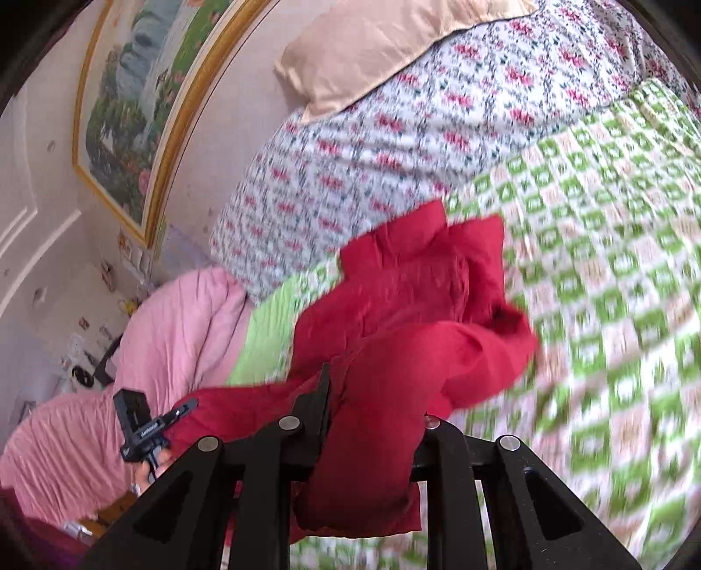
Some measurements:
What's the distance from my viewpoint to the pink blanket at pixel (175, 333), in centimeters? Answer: 78.3 centimeters
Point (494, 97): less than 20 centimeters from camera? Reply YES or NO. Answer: NO
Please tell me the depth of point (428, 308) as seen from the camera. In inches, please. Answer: 14.2 inches
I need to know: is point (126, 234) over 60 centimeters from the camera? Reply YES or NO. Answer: YES
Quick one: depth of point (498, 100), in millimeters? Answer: 352 millimeters
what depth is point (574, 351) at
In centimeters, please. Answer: 20.6 centimeters
